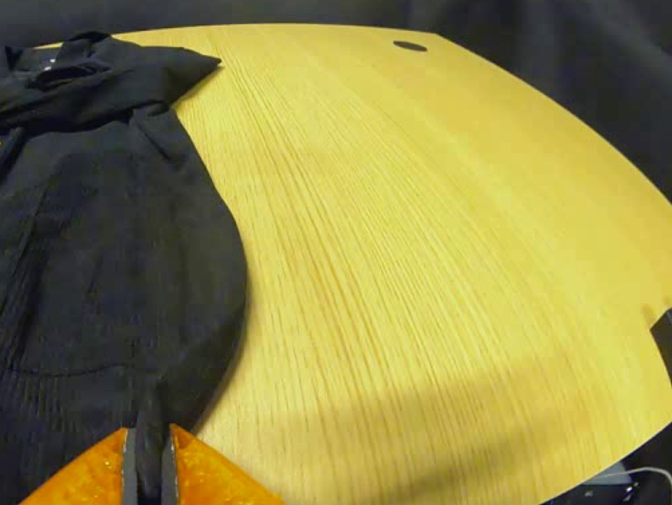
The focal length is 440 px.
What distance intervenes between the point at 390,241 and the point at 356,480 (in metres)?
0.150

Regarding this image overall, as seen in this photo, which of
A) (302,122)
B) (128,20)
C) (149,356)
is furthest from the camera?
(128,20)

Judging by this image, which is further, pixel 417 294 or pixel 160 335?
pixel 417 294

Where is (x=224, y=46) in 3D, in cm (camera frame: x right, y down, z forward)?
(-12.3, -32.7, 54.9)

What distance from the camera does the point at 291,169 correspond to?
30.3 centimetres

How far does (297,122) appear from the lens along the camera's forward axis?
365 mm

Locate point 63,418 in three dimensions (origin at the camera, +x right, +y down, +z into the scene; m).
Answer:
(-0.097, 0.071, 0.131)

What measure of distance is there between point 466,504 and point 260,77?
0.463 metres

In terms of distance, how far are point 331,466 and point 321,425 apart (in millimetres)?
20

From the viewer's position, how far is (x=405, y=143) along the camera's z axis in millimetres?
364

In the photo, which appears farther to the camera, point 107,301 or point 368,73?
point 368,73

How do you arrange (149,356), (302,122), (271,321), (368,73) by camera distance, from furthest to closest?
(368,73) → (302,122) → (271,321) → (149,356)

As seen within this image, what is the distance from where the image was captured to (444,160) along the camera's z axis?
1.155ft

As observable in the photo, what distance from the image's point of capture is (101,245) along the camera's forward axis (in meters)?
0.202

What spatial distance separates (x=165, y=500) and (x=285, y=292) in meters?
0.133

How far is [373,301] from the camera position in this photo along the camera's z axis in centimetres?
22.0

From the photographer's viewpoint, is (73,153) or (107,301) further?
(73,153)

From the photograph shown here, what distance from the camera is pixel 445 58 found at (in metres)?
0.648

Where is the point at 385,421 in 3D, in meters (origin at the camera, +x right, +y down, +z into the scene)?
(0.026, 0.075, 0.172)

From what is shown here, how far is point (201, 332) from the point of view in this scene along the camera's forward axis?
0.175 metres

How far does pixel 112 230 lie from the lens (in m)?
0.211

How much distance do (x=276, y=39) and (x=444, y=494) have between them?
0.646 m

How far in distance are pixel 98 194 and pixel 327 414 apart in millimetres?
191
